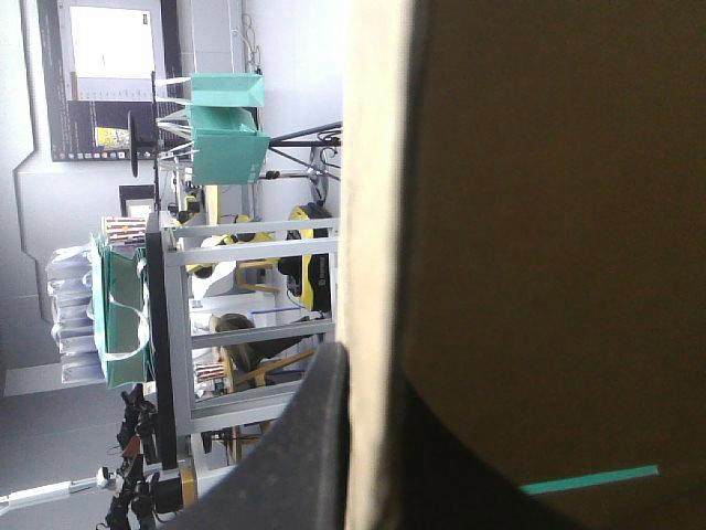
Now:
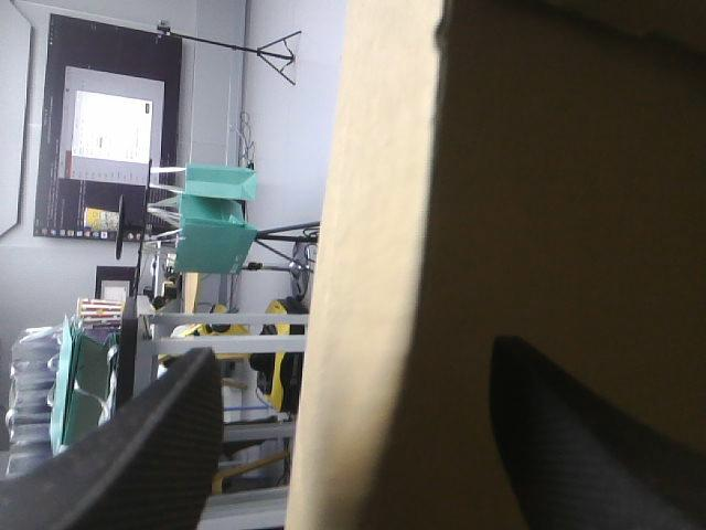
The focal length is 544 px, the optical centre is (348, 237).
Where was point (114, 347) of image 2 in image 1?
[142, 260]
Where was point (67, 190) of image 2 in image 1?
[78, 112]
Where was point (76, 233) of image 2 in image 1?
[94, 155]
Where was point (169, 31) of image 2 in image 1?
out of view
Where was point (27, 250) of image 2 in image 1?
[48, 175]
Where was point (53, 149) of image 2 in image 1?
[57, 71]
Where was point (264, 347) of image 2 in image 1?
[290, 251]
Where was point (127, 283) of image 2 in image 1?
[151, 200]
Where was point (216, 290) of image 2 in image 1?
[239, 202]
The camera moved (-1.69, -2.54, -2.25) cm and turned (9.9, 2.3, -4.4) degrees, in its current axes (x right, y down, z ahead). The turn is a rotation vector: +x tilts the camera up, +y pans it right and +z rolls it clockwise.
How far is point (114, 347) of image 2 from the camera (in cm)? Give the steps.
Match in image 1: (142, 260)
Lens distortion: small
Without the rotation = (142, 260) rotated by (-9.9, -2.3, 4.4) degrees = (107, 339)
Parallax in y = 339 − 347 = -8 px, too small to triangulate
Depth ≈ 186.3 cm
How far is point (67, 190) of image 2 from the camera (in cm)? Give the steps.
Match in image 1: (78, 112)
Lens distortion: small
Without the rotation = (78, 112) rotated by (-9.9, -2.3, 4.4) degrees = (65, 186)
Parallax in y = 186 − 190 = -4 px, too small to triangulate
Depth ≈ 495.4 cm
